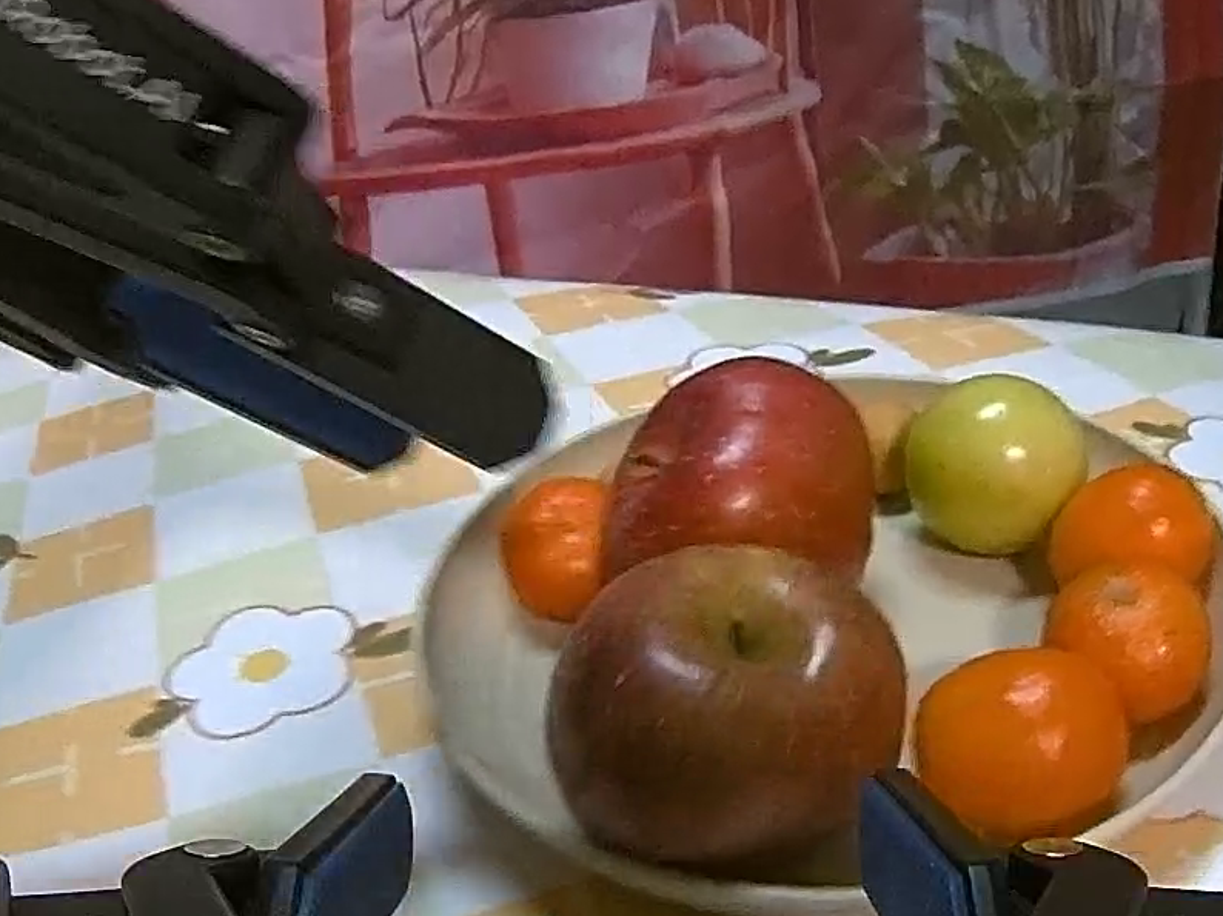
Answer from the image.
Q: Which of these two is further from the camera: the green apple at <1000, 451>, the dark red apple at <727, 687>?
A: green apple
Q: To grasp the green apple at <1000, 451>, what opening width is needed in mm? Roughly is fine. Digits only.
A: 47
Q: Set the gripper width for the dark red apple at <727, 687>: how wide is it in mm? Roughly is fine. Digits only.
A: 64
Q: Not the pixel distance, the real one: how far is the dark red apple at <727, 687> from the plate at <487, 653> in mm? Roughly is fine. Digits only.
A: 101
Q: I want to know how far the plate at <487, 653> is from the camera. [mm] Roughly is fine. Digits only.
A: 276
